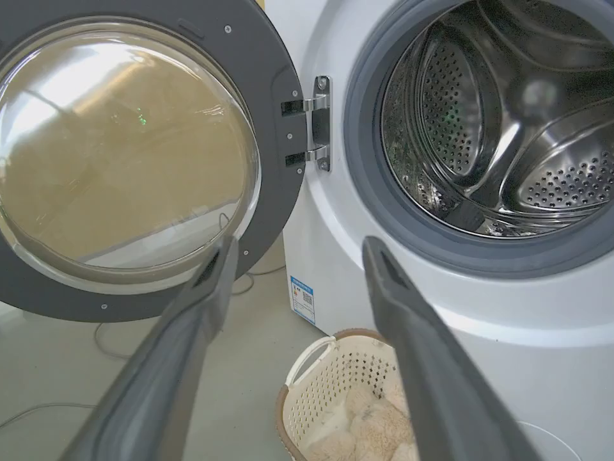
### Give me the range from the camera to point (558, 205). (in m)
0.660 meters

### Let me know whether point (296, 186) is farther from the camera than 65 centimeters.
No

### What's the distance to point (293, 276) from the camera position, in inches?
28.6 inches

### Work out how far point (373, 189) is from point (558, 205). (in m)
0.457 meters

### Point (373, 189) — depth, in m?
0.487 meters

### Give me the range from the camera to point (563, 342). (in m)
0.365 meters

